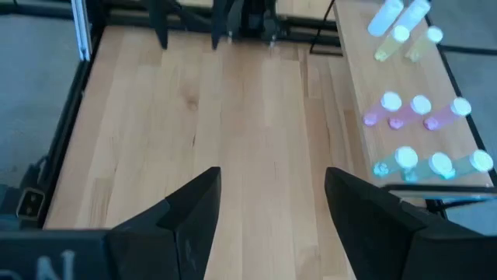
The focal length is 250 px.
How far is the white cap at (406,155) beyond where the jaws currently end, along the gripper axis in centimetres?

Approx. 19.3 cm.

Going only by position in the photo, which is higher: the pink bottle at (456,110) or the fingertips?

The pink bottle at (456,110).

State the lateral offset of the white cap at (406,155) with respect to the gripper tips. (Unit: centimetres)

19.0 cm right.

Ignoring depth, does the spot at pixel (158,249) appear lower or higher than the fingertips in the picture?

Lower.

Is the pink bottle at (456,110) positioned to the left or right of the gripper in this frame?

Right.

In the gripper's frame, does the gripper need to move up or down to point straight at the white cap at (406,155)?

Down.

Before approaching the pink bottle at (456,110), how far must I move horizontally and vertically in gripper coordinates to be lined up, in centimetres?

29.1 cm right; 3.3 cm down.

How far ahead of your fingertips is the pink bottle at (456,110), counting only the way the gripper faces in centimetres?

Approx. 25.7 cm.

